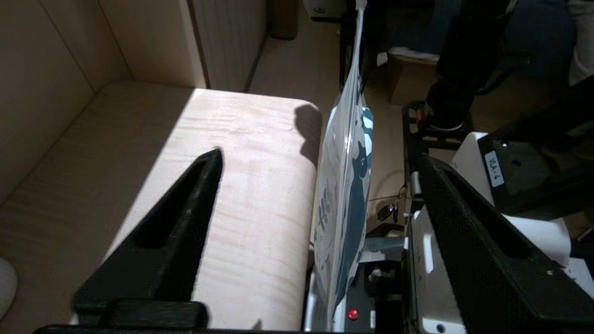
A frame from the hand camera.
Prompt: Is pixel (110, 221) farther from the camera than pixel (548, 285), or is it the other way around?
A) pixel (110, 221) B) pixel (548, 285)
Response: A

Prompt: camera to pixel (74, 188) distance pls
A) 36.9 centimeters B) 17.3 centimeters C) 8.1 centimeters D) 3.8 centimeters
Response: A

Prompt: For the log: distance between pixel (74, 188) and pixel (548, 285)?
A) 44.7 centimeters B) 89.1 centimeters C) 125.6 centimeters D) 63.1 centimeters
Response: A

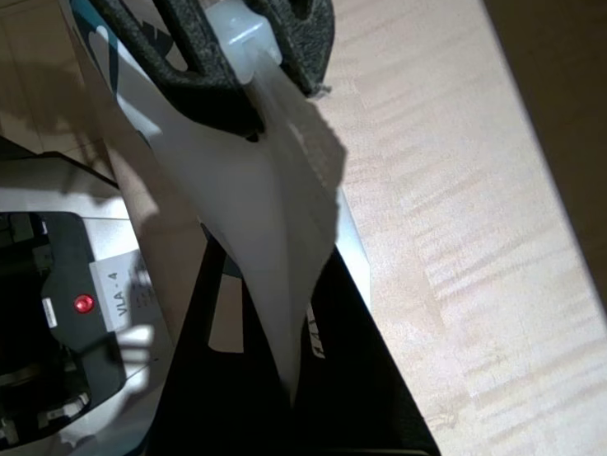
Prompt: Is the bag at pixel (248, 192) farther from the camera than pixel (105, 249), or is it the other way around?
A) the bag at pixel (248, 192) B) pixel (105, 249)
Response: B

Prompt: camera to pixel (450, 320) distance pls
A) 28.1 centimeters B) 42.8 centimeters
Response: A

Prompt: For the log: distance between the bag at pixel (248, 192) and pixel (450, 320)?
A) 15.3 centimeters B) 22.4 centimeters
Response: B

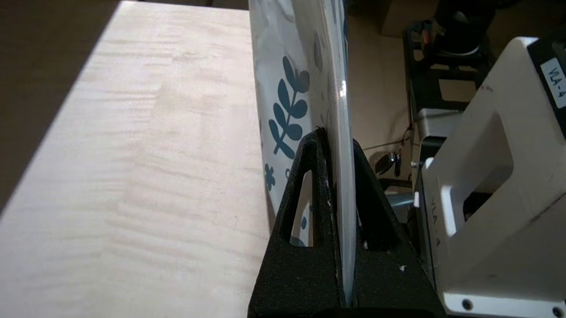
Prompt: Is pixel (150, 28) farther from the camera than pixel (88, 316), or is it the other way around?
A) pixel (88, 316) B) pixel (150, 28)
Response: B

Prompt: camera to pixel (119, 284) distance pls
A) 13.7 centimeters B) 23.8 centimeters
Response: B

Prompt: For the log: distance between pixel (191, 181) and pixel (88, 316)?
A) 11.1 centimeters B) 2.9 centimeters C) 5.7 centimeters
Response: A

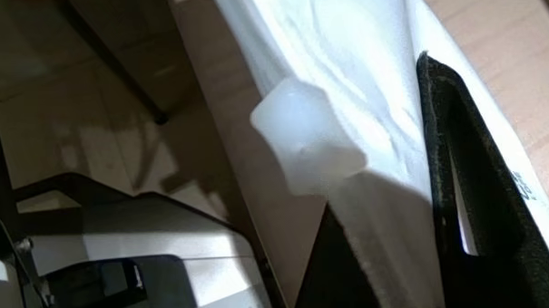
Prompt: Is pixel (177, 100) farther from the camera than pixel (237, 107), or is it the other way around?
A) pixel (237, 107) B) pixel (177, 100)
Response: B

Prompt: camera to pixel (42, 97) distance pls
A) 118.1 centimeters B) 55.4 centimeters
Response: A

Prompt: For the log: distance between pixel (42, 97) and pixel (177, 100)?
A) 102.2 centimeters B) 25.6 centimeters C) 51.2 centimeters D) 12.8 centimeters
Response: B

